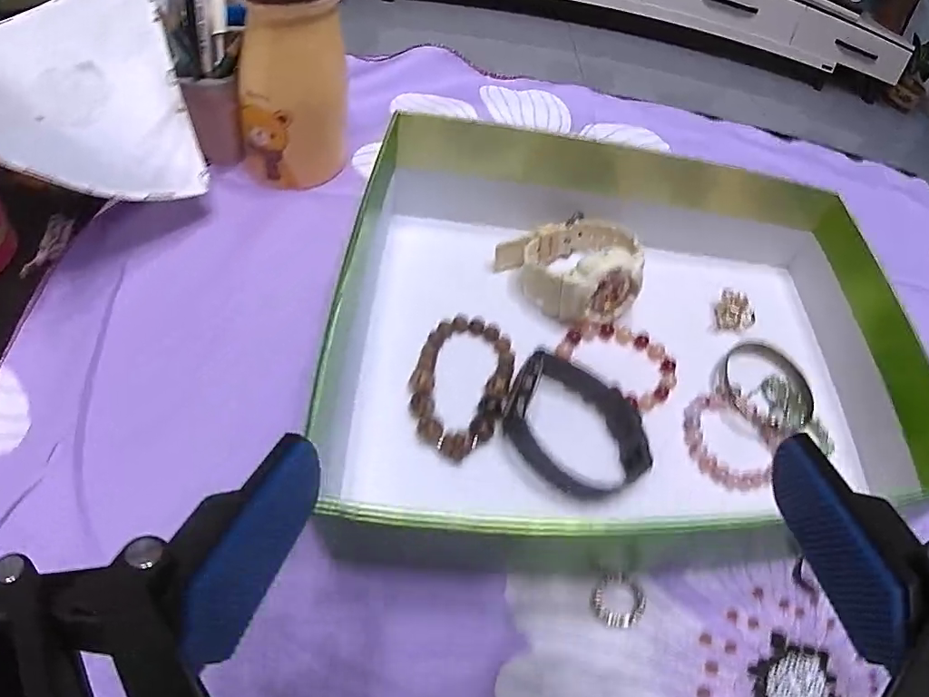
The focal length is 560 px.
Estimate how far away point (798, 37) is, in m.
1.764
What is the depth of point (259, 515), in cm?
8.3
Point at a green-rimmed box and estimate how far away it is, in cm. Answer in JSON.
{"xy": [450, 187], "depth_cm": 30.8}
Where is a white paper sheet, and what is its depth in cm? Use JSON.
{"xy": [112, 73], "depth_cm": 25.2}
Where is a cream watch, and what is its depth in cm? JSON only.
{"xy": [601, 286], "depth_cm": 28.1}
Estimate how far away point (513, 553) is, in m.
0.167
